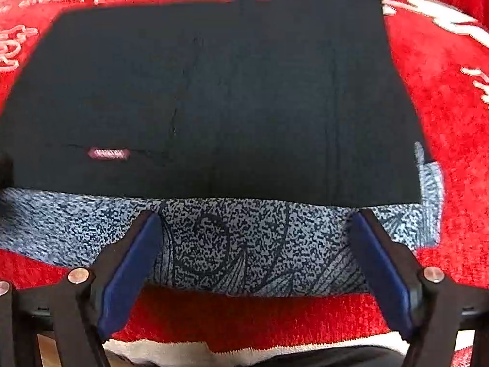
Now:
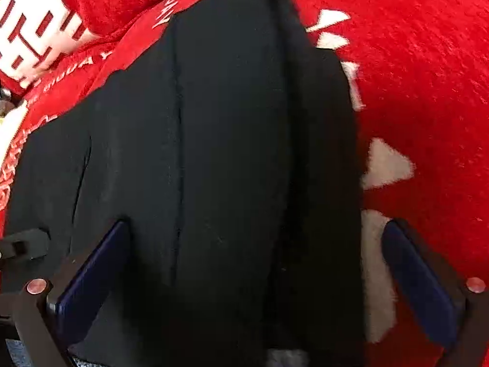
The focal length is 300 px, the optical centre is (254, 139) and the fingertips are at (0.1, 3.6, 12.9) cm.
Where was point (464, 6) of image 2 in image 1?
[427, 66]
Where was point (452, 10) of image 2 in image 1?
[420, 65]
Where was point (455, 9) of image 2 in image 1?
[421, 65]
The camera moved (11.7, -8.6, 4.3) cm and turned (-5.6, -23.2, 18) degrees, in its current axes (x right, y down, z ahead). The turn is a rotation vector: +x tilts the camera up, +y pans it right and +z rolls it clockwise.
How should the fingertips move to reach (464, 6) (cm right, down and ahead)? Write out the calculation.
Match in image 1: (427, 66)
Lens distortion: noticeable, but triangulation still works here
Without the rotation = (427, 66) rotated by (5.6, 23.2, -18) degrees = (608, -104)
Disparity in x = 608 - 464 = 144 px
Pixels from centre = 608 - 254 = 354 px
Depth = (focal length * move right - pixels from centre * move ahead) / disparity = (300 * 11.7 - 354 * 4.3) / 144 = (3510 - 1522.2) / 144 = 1987.8 / 144 = 13.8 cm
Right of the camera ~ 13.1 cm
Down from the camera ~ -8.2 cm
Offset = (right, down, depth) - fingertips = (13.1, -8.2, 13.8) - (0.1, 3.6, 12.9) = (13.0, -11.8, 0.9) cm
Between the fingers? no
